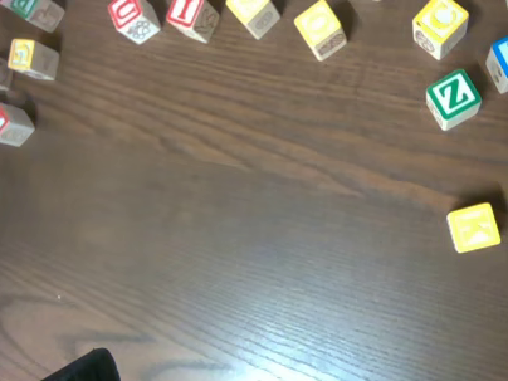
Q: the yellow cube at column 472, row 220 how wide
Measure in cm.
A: Around 3.1 cm.
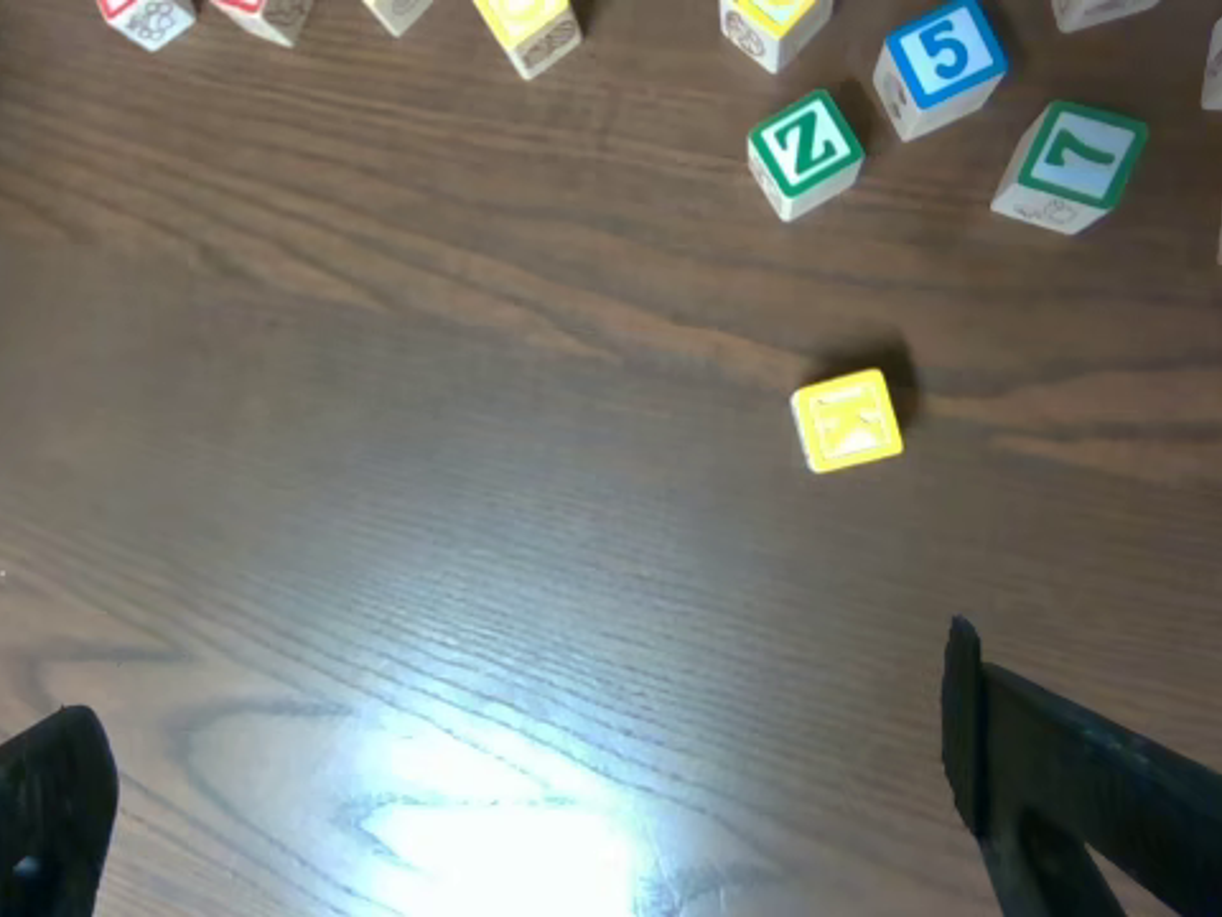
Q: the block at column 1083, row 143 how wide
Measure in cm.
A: Around 3.5 cm.
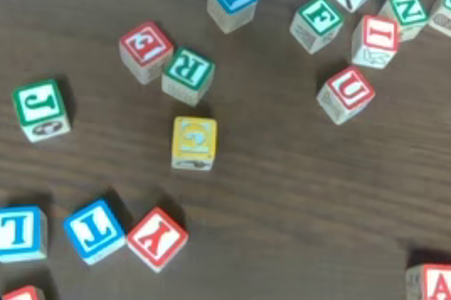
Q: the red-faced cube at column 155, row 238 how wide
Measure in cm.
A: Around 3.1 cm.
